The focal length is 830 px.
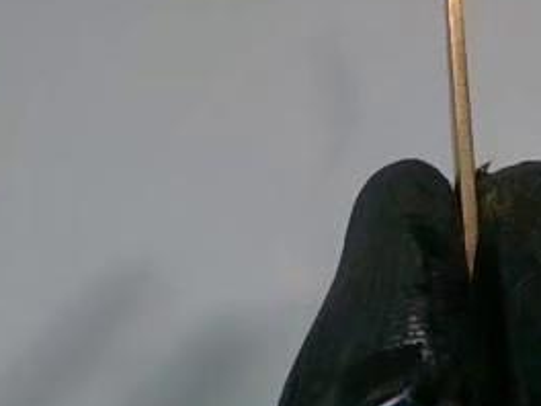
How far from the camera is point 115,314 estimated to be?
0.942 feet

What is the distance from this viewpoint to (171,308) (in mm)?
280

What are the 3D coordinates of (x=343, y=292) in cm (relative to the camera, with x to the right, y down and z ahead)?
(0.6, 0.8, 7.4)

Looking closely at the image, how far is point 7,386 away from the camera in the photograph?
0.28 metres

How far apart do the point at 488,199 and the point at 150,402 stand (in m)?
0.19

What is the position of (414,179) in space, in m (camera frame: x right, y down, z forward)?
(0.015, -0.002, 0.087)

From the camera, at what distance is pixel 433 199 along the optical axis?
0.08 metres

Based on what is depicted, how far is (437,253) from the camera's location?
0.246 feet

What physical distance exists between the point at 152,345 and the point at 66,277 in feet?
0.17

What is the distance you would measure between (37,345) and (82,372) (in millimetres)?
23

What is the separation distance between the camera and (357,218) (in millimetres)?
85

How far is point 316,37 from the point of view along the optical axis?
362mm

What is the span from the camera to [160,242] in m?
0.30

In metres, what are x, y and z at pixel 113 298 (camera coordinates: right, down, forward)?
(-0.051, 0.031, 0.293)

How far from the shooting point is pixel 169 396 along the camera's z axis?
25.6 cm
